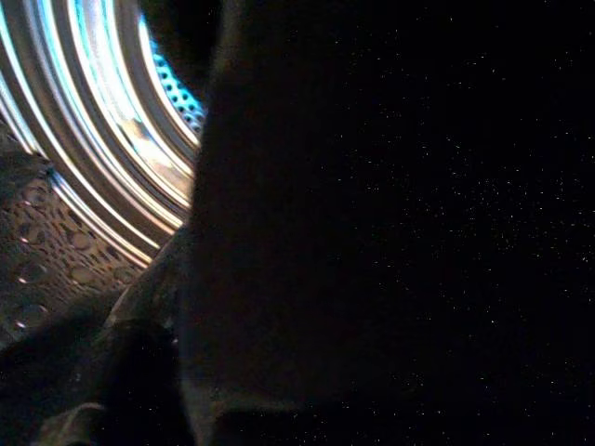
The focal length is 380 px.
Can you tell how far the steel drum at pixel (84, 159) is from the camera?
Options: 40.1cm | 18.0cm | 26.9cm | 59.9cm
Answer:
40.1cm
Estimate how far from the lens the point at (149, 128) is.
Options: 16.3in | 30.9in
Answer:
16.3in
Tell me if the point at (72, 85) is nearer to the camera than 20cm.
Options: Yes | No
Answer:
No
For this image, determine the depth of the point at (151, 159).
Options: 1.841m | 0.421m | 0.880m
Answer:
0.421m
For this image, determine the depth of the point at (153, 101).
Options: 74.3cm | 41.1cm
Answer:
41.1cm
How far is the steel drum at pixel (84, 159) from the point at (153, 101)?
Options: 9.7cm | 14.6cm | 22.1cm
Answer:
9.7cm
